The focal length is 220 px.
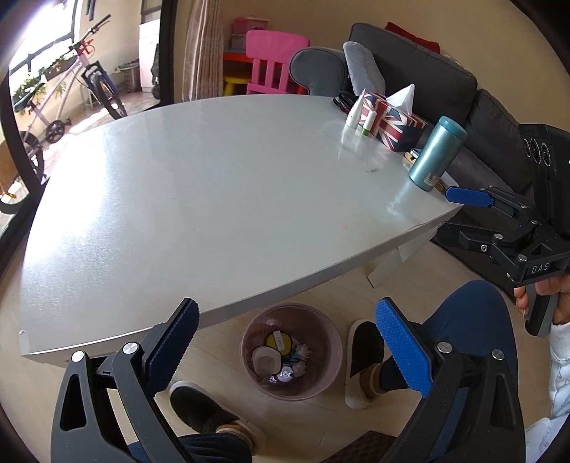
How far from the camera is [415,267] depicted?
0.852 meters

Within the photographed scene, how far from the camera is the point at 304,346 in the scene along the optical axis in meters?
0.574

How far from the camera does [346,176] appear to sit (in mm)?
352

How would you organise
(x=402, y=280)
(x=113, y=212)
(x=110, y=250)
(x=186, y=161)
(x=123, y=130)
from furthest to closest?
(x=402, y=280)
(x=123, y=130)
(x=186, y=161)
(x=113, y=212)
(x=110, y=250)

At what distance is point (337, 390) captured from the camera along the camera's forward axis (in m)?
0.535

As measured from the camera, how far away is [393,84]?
2.919ft

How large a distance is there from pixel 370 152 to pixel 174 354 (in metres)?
0.487

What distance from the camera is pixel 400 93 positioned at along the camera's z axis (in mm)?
410

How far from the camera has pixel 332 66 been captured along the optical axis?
60.2cm

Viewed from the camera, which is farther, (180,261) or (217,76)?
(217,76)

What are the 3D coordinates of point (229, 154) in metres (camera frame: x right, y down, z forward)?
(-0.095, -0.144, 0.333)

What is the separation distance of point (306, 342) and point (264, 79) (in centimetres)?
138.5

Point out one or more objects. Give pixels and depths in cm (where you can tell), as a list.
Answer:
- teal flask [436, 153]: 32.4 cm
- flag-patterned tissue box [388, 119]: 43.1 cm
- white table [214, 199]: 27.1 cm
- pink translucent waste bin [291, 351]: 56.7 cm
- dark sofa [445, 82]

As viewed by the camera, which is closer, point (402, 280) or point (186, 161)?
point (186, 161)

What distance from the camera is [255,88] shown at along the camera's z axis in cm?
108.9

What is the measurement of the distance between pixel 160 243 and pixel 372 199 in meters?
0.310

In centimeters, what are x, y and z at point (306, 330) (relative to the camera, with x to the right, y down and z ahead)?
(5.1, 23.7, 54.9)

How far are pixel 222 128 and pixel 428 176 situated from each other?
42.6 centimetres
